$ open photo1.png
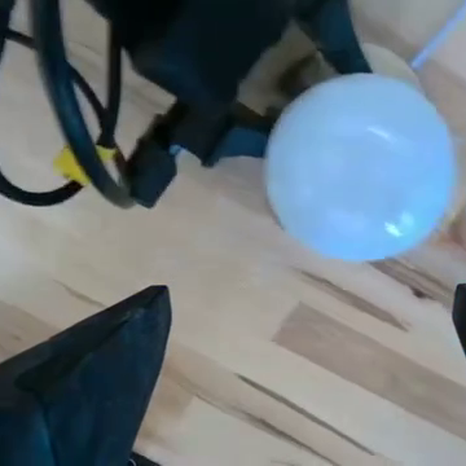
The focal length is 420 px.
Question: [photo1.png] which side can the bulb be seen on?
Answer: right

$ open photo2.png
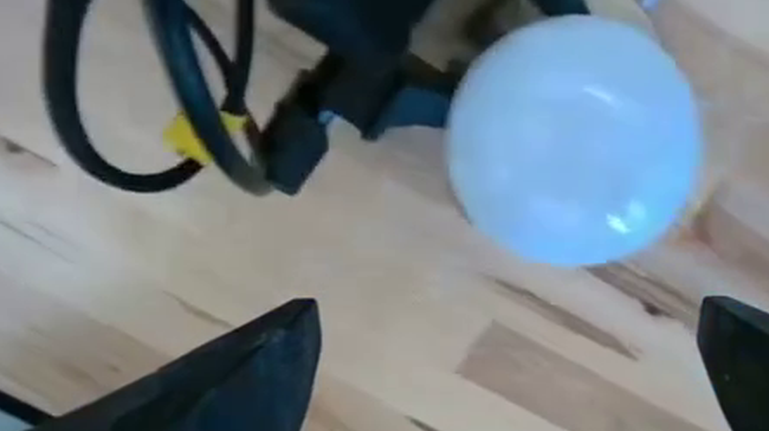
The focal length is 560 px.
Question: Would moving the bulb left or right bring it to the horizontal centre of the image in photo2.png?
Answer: left

